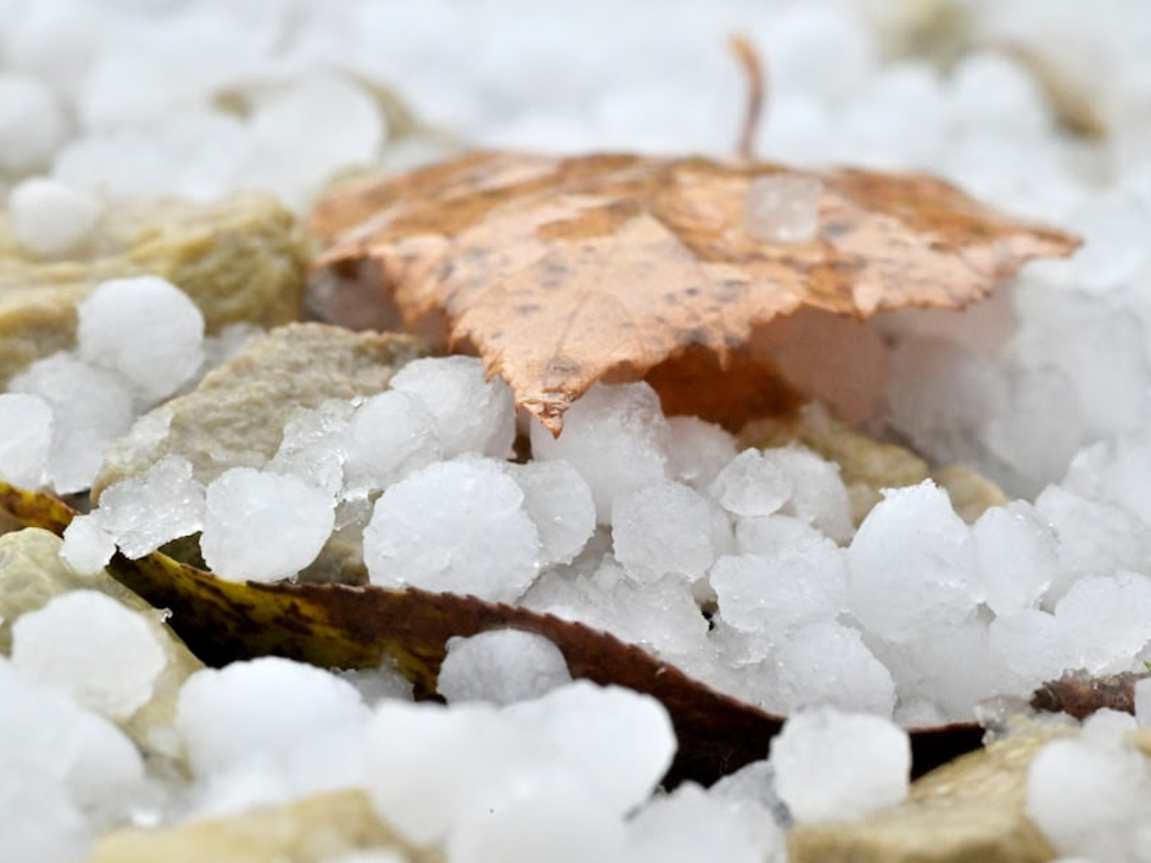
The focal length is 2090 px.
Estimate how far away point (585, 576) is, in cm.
12.3
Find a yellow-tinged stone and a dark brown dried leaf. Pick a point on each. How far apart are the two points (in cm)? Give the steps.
Yellow-tinged stone: pixel (262, 416), depth ≈ 12.8 cm
Dark brown dried leaf: pixel (651, 259), depth ≈ 13.3 cm
Difference across the image ≈ 2.6 cm
Depth difference = 13.3 − 12.8 = 0.5 cm
Straight-line distance = √(difference across the image² + depth difference²) = √(2.6² + 0.5²) = 2.6 cm
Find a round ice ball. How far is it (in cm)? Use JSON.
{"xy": [453, 532], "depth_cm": 11.7}
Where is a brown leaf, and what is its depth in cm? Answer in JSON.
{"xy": [425, 642], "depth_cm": 11.5}
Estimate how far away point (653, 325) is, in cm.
12.7
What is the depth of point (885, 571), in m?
0.118
